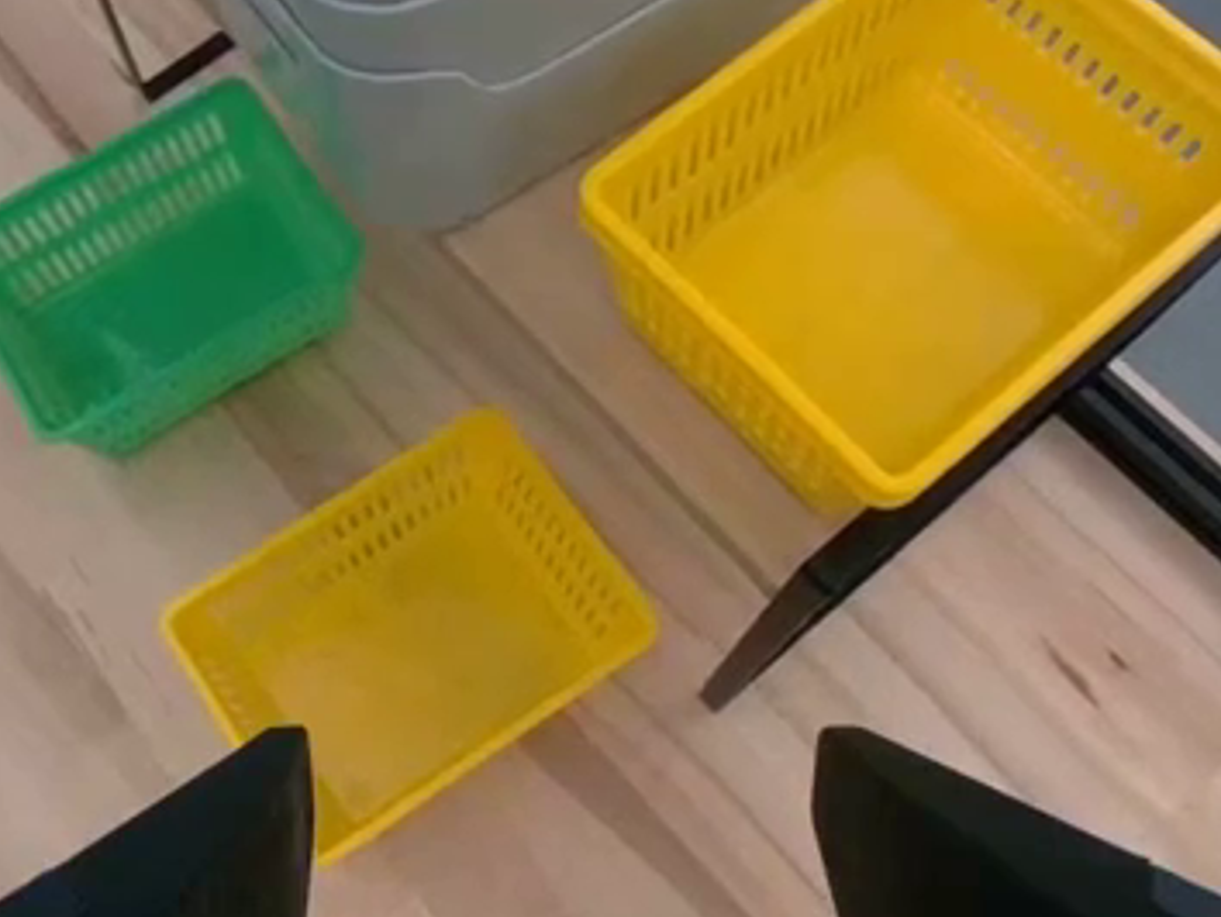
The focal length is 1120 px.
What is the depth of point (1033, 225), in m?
0.343
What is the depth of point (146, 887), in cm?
7.1
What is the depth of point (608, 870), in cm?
43.9
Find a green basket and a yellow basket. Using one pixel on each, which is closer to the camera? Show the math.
Green basket: at (163, 270), depth ≈ 52.2 cm
Yellow basket: at (425, 618), depth ≈ 46.9 cm
Compare the depths: 46.9 < 52.2
Closer: yellow basket
